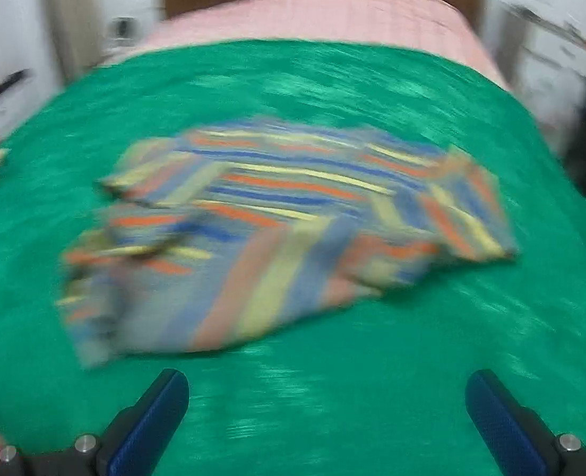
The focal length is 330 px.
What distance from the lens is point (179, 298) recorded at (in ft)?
0.807

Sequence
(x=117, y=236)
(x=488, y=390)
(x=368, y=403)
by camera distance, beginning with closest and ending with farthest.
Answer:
1. (x=488, y=390)
2. (x=368, y=403)
3. (x=117, y=236)

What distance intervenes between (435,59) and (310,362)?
0.902 m

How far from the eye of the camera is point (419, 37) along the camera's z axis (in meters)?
1.006

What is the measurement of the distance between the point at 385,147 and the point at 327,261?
224mm

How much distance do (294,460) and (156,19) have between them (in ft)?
7.980

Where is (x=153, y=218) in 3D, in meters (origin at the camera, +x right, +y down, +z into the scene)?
(-0.152, -0.024, 0.330)

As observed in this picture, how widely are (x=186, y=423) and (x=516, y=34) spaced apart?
1819mm

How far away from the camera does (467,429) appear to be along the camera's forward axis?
0.181 meters

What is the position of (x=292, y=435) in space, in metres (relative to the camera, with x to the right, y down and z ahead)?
(-0.003, 0.134, 0.193)

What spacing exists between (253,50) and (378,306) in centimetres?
85.6

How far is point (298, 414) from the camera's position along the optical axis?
203mm

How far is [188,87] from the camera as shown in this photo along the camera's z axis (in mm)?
651

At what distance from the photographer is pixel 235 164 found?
40.8 cm

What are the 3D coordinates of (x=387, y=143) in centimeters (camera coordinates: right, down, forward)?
(12.8, -13.5, 42.7)

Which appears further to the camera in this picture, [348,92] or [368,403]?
[348,92]

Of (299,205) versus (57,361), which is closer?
(57,361)

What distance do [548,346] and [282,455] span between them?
9.68 inches

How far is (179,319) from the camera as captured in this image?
235 mm

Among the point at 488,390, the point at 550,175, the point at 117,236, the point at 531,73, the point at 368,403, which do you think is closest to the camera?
the point at 488,390

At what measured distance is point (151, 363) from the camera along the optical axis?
23.2cm

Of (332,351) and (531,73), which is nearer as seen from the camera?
(332,351)

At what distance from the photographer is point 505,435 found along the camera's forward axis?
0.218ft
